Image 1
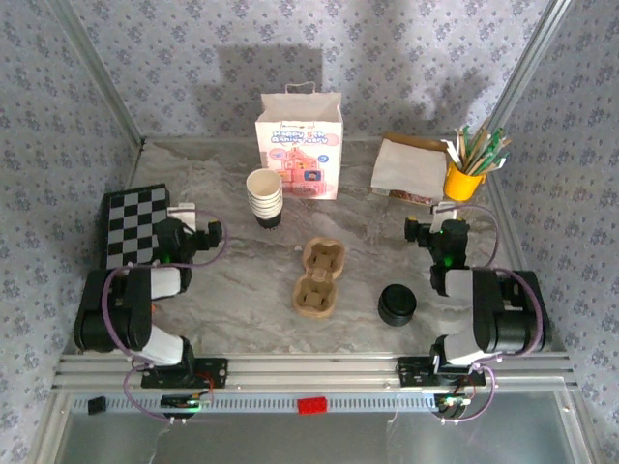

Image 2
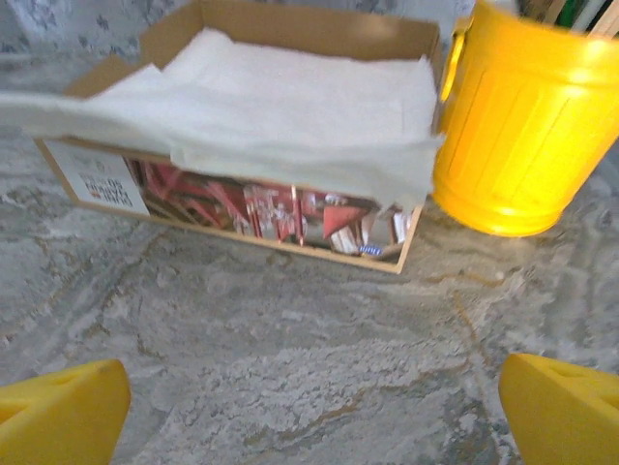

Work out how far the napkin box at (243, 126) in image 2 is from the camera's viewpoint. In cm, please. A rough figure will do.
25
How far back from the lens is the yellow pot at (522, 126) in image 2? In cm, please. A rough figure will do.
18
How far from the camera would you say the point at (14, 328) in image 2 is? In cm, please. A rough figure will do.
18
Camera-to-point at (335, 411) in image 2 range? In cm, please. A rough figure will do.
16
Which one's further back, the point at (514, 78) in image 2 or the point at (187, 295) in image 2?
point at (187, 295) in image 2
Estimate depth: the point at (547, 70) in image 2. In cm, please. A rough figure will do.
16
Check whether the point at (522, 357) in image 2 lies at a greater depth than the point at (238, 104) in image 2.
No.
